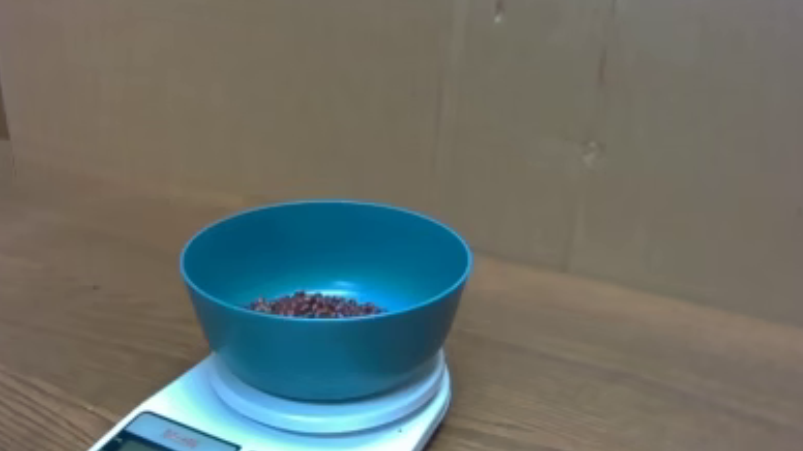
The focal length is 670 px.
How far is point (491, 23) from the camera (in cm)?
59.6
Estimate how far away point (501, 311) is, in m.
0.56
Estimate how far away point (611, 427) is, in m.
0.42
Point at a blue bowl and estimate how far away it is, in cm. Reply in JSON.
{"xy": [369, 251], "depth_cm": 46.7}
